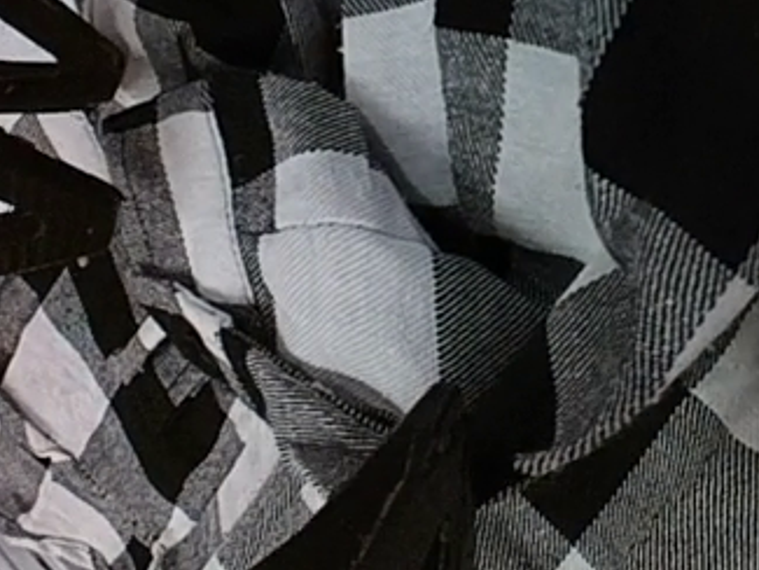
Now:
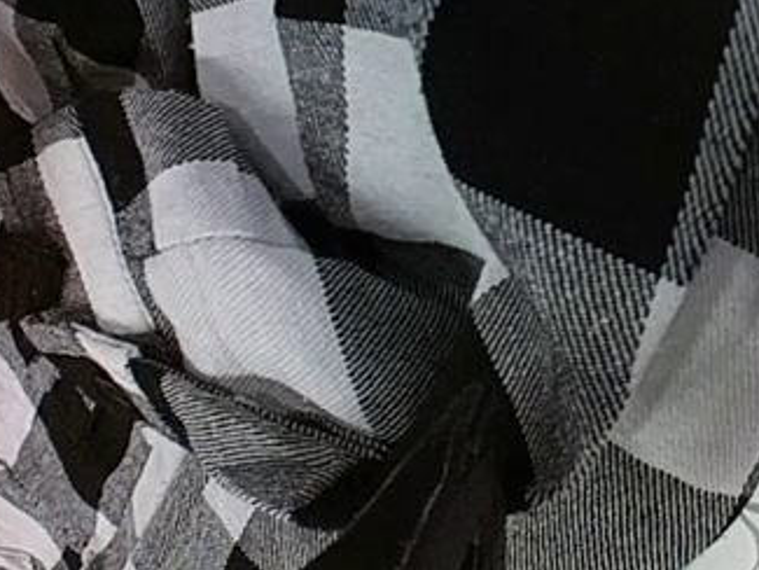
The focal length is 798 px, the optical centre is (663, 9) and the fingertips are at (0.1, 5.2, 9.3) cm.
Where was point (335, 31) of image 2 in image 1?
[498, 44]
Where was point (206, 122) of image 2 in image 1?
[344, 118]
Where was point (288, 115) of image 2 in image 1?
[438, 122]
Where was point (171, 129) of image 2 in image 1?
[308, 118]
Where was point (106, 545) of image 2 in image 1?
[180, 539]
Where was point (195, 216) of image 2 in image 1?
[321, 201]
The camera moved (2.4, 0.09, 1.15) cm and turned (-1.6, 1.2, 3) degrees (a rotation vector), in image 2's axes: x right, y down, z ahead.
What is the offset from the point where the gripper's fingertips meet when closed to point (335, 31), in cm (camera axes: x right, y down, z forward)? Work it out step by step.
Same point in image 1: (498, 44)
Lens distortion: too large to triangulate
Depth ≈ 12.3 cm
Right of the camera ≈ -5.4 cm
Down from the camera ≈ 0.4 cm
Offset = (right, down, depth) − fingertips = (-5.4, 0.4, 12.3) − (0.1, 5.2, 9.3) = (-5.5, -4.8, 3.0) cm
Is that point where the fingertips would close? no
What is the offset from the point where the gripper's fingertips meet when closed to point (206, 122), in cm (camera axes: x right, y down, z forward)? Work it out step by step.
Same point in image 1: (344, 118)
Lens distortion: too large to triangulate
Depth ≈ 12.2 cm
Right of the camera ≈ -7.9 cm
Down from the camera ≈ 2.0 cm
Offset = (right, down, depth) − fingertips = (-7.9, 2.0, 12.2) − (0.1, 5.2, 9.3) = (-8.0, -3.2, 2.9) cm
Is that point where the fingertips would close? no
